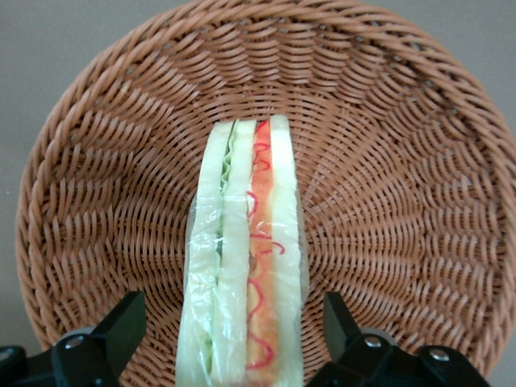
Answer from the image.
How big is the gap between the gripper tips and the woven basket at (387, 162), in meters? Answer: roughly 0.133 meters
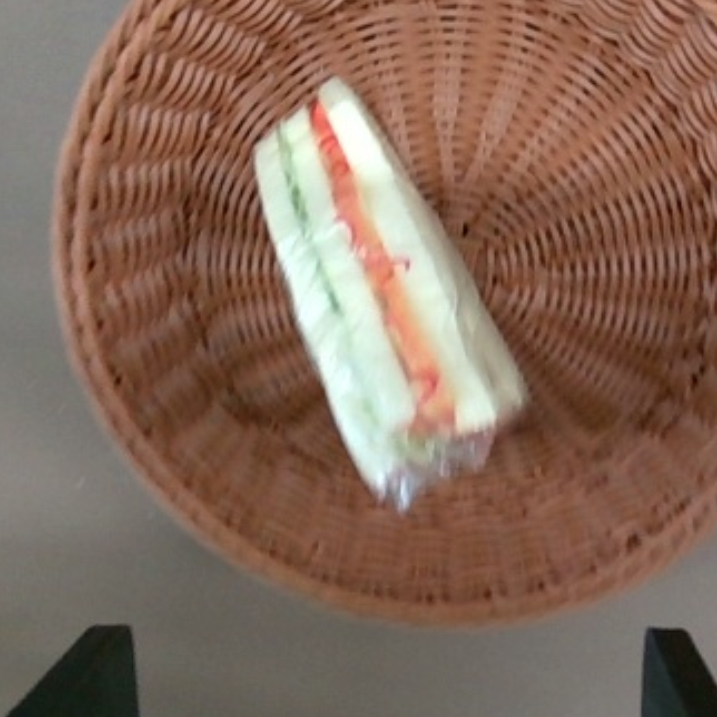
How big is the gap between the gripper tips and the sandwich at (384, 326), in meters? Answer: roughly 0.130 meters
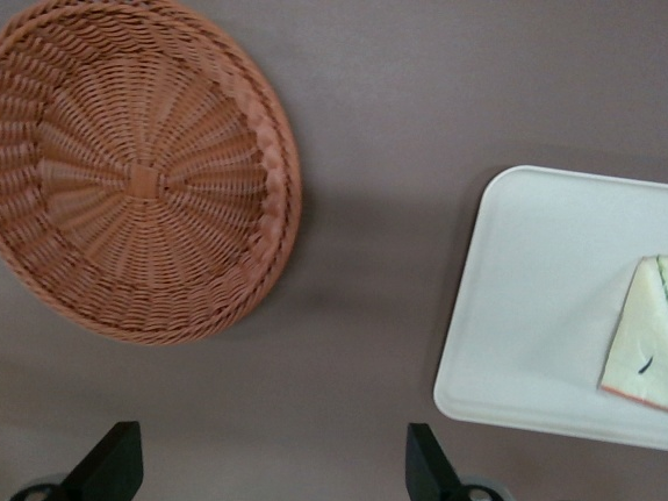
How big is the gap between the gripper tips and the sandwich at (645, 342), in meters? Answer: roughly 0.395 meters
